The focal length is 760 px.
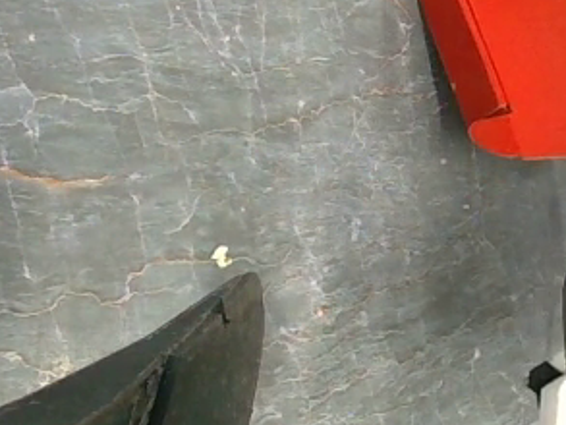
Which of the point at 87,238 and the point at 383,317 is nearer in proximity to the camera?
the point at 87,238

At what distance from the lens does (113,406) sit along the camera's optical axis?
91 millimetres

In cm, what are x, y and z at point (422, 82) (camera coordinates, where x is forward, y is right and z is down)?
(36.9, 6.9, -6.5)

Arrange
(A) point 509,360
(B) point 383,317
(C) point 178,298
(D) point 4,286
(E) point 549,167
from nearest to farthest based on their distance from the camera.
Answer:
(D) point 4,286 < (C) point 178,298 < (B) point 383,317 < (A) point 509,360 < (E) point 549,167

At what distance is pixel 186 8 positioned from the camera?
303mm

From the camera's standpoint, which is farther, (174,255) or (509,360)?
(509,360)

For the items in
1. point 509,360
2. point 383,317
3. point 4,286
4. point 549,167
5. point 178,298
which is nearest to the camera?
point 4,286

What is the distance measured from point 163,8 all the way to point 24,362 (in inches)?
5.32

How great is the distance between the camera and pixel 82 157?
0.273m

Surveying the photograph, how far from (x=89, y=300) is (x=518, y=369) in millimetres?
223

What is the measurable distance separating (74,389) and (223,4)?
9.38 inches

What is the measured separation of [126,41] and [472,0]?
0.164 meters

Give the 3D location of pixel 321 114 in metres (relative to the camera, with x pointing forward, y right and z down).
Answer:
(0.332, 0.017, -0.043)

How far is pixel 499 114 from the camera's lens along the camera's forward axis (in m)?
0.337

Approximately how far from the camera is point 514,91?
34.3cm

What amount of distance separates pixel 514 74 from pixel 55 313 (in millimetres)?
224

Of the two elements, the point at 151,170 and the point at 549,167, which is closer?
the point at 151,170

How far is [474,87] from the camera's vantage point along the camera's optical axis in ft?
1.131

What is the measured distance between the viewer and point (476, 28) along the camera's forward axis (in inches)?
13.59

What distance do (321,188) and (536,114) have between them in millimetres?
111

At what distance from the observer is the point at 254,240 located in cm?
30.6

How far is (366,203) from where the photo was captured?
33.9 cm

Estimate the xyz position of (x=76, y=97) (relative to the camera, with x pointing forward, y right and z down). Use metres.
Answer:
(0.275, -0.069, -0.040)
